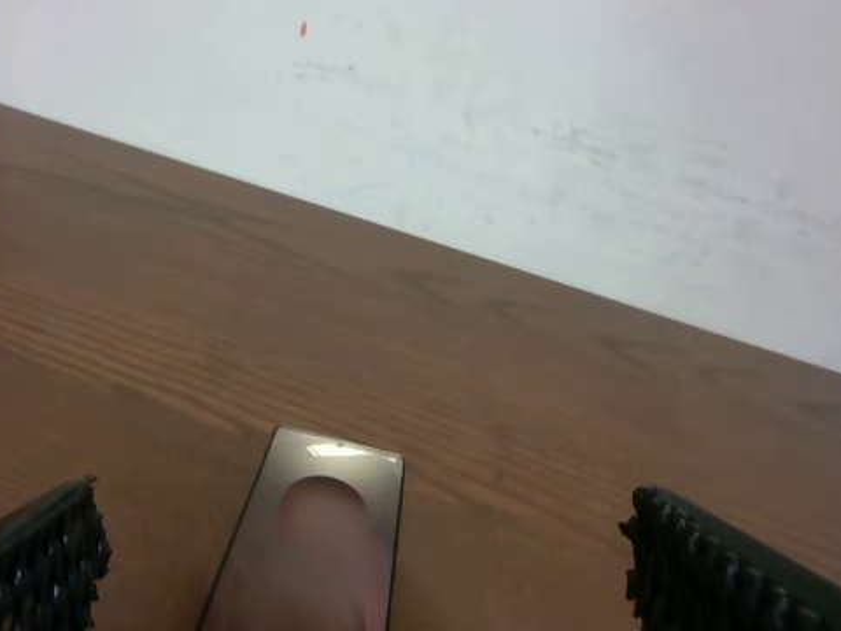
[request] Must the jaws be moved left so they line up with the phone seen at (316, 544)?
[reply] yes
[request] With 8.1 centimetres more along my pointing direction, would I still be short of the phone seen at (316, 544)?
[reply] yes
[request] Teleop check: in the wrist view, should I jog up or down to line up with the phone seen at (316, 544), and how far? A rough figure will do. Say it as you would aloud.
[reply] fifteen centimetres down
